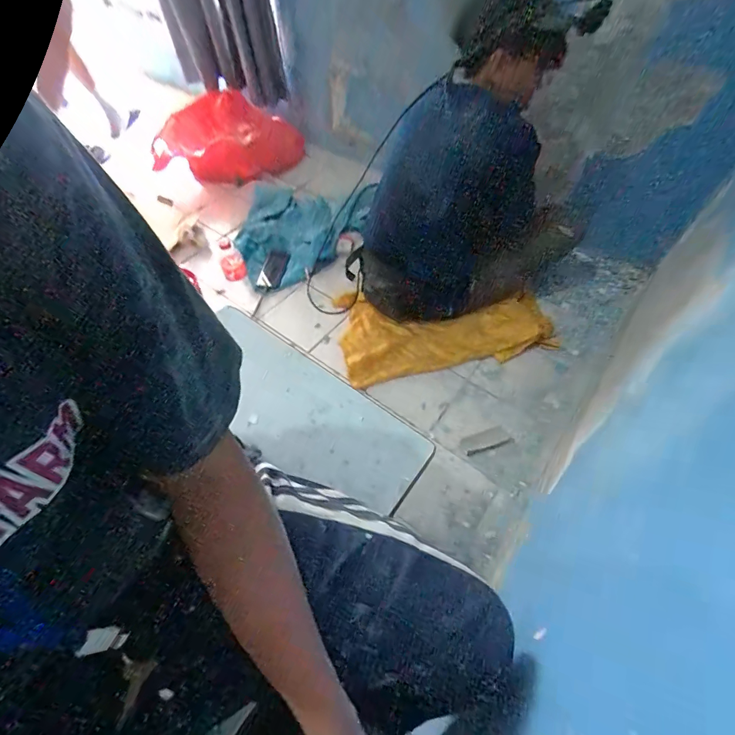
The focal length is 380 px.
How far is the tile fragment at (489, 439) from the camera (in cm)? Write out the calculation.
Opposite edges: (460, 449), (508, 432)
Real span across the line of sight ~ 12.3 cm
Apparent span = sqrt((508 - 460)**2 + (449 - 432)**2) = 51 px
Distance from the camera = focal length * real span / apparent span = 380 * 12.3 / 51 = 91.6 cm
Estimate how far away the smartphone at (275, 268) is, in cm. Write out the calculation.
Opposite edges: (281, 251), (265, 291)
Real span across the line of sight ~ 14.2 cm
Apparent span = sqrt((281 - 265)**2 + (291 - 251)**2) = 43 px
Distance from the camera = focal length * real span / apparent span = 380 * 14.2 / 43 = 125.5 cm
